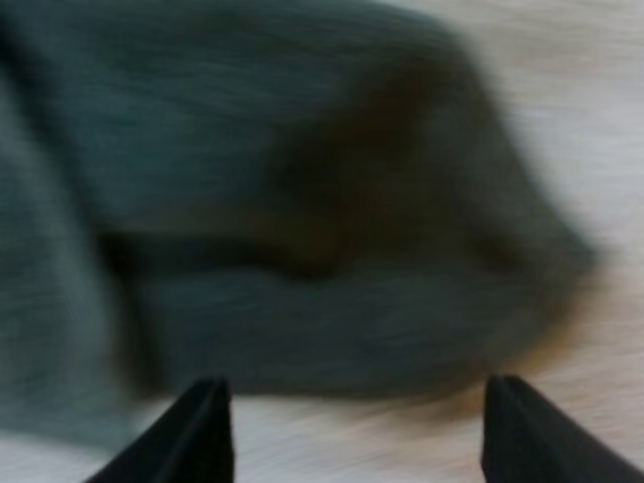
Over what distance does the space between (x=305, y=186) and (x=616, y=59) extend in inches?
4.56

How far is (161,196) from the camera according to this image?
197 millimetres

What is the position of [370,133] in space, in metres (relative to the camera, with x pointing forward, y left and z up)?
(0.202, -0.014, 0.039)

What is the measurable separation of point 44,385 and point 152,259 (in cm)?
5.4

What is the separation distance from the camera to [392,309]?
0.209 meters

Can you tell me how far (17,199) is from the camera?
0.193 meters

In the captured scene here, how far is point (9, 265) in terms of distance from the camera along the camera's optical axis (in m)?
0.195

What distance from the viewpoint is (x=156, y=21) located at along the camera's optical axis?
191 mm

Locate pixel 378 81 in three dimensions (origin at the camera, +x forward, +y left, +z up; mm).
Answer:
(201, -16, 56)

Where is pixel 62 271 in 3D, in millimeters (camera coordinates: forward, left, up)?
(197, 85, -7)

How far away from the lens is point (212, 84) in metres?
0.195

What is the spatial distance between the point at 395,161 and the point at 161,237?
0.081 meters

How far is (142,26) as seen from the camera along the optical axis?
0.191m

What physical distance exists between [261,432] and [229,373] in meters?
0.024

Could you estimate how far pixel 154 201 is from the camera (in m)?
0.197

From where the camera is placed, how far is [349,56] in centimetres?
19.9

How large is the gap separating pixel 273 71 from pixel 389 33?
0.131 feet

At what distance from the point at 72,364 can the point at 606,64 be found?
205 millimetres
